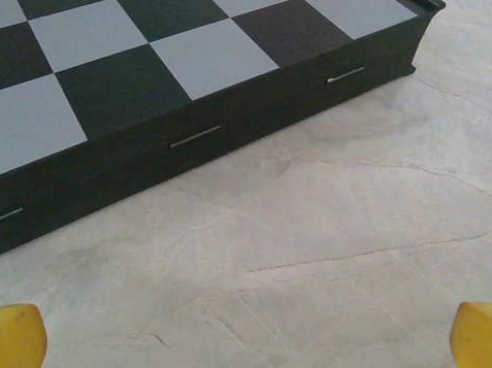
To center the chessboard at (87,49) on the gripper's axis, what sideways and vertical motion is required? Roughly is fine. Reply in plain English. It's 7cm left and 5cm up.
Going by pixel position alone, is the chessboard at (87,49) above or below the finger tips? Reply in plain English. The chessboard at (87,49) appears above the finger tips in the photo.
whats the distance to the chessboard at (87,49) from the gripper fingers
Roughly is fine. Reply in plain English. It's 13cm.
